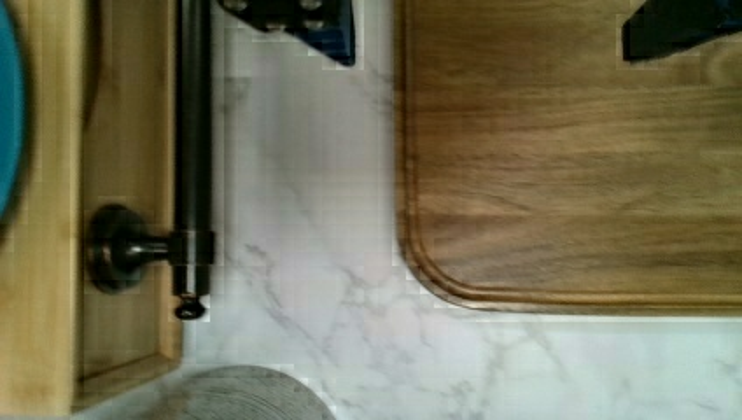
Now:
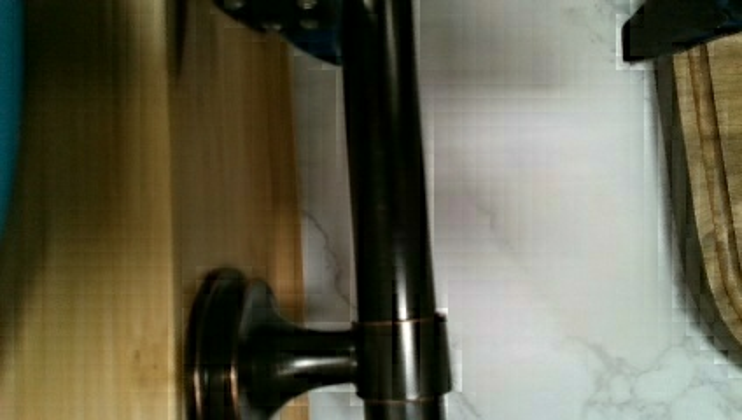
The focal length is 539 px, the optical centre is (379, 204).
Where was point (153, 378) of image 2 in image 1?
[66, 233]
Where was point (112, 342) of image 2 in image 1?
[53, 219]
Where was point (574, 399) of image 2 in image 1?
[333, 300]
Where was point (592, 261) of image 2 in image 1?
[351, 223]
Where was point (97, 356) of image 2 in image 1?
[47, 224]
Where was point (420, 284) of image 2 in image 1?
[201, 215]
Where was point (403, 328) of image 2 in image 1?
[189, 233]
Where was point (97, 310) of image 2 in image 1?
[48, 207]
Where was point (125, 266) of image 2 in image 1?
[59, 192]
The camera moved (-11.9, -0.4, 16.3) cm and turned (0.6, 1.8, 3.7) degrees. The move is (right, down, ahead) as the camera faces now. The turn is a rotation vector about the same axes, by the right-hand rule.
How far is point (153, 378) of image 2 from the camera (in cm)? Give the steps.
In image 1: (66, 233)
Lens distortion: small
Corrected for the turn = (66, 233) rotated by (-0.6, -1.8, -3.7) degrees = (45, 260)
Shift in y = 260 - 378 = -118 px
Pixels from centre = 260 - 204 = 56 px
Depth = (focal length * move down - pixels from centre * move ahead) / shift = (539 * (-0.4) - 56 * 16.3) / (-118) = (-215.6 - 912.8) / (-118) = -1128.4 / (-118) = 9.6 cm
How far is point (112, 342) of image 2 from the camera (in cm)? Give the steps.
In image 1: (53, 219)
Lens distortion: small
Corrected for the turn = (53, 219) rotated by (-0.6, -1.8, -3.7) degrees = (31, 247)
Shift in y = 247 - 342 = -95 px
Pixels from centre = 247 - 204 = 43 px
Depth = (focal length * move down - pixels from centre * move ahead) / shift = (539 * (-0.4) - 43 * 16.3) / (-95) = (-215.6 - 700.9) / (-95) = -916.5 / (-95) = 9.6 cm
